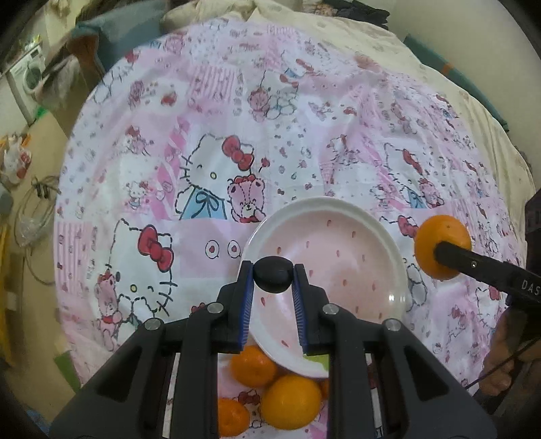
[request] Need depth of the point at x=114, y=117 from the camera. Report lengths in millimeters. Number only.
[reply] 220
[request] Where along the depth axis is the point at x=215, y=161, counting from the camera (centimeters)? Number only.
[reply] 24.6
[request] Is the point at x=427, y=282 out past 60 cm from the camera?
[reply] no
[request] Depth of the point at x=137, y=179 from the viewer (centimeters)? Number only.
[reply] 20.1
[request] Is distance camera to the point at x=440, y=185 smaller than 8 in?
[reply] no
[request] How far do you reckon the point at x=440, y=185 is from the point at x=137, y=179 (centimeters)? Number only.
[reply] 48.4
